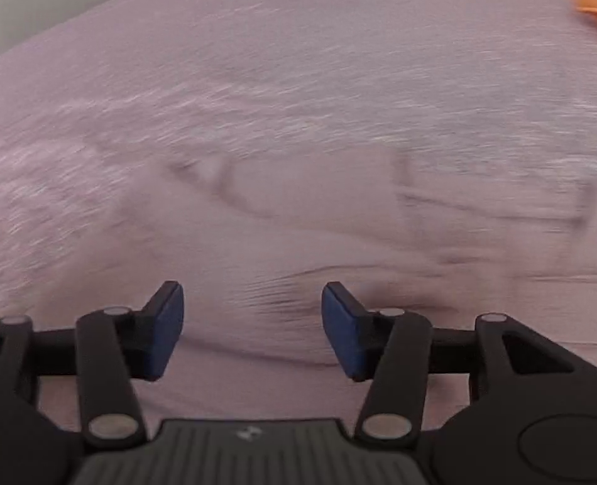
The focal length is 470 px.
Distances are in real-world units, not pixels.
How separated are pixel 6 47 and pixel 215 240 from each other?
208.5cm

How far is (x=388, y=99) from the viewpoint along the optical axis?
1.332 ft

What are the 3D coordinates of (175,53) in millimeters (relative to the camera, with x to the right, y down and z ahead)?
(-164, -253, 577)

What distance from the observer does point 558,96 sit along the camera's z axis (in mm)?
378

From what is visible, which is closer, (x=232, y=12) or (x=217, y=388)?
(x=217, y=388)

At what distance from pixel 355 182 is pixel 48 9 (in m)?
2.205

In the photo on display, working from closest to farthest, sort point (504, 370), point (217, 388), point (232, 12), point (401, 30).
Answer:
point (504, 370)
point (217, 388)
point (401, 30)
point (232, 12)

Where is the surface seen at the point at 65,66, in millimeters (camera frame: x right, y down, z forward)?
(-362, -268, 625)

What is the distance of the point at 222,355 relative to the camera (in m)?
0.228

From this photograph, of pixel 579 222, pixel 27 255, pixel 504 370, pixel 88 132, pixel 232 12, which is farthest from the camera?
pixel 232 12

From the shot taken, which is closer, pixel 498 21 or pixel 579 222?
pixel 579 222

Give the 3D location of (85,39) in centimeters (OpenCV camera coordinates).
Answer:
(-38.7, -36.5, 73.3)

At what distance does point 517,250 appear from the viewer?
0.252m

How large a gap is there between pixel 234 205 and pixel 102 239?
9.6cm

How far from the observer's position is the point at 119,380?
0.070 meters

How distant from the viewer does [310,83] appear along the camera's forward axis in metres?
0.448

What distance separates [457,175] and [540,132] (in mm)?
99

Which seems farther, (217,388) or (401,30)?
(401,30)

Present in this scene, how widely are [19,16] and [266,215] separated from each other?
2.123 meters

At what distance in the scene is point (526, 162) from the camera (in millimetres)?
313

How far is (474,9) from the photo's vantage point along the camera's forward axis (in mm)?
586

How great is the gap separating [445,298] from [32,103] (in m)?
0.562

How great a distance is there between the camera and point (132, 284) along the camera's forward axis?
27.0cm
